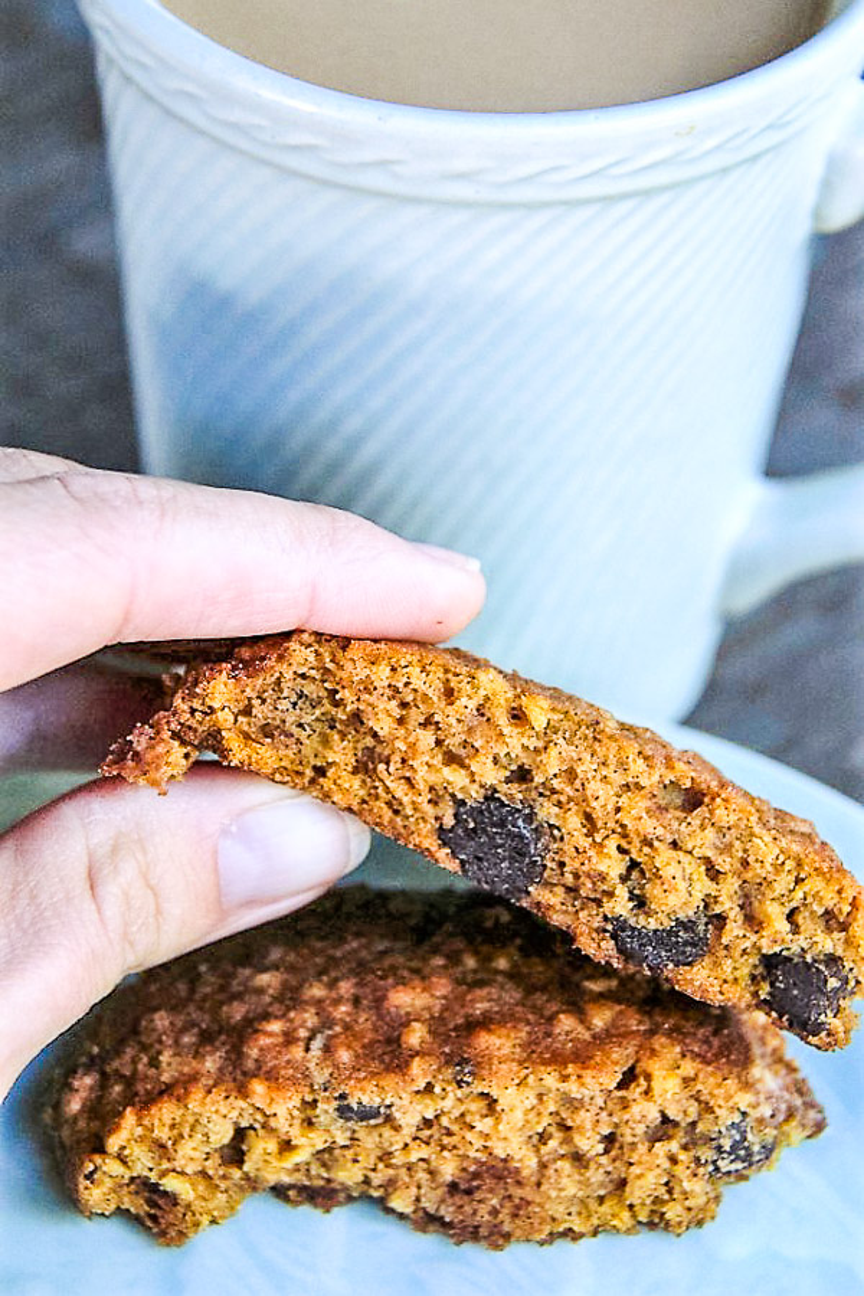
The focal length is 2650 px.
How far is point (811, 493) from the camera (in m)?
0.282
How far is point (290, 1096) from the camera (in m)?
0.245
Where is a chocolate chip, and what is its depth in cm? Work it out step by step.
Pixel: (497, 844)
Opposite edges: (457, 801), (536, 884)
Size in pixels = √((536 - 457)² + (884 - 801)²) = 115 px
Real size ≈ 1.0 cm
Depth = focal length · real size / size in pixels = 2650 · 1.0 / 115 = 23.0 cm
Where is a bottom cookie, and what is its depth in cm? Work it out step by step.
Pixel: (418, 1083)
Opposite edges: (72, 1072), (810, 1095)
Size in pixels = √((810 - 72)² + (1095 - 1072)²) = 738 px
Real size ≈ 7.0 cm
Depth = focal length · real size / size in pixels = 2650 · 7.0 / 738 = 25.1 cm
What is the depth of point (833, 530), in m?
0.279
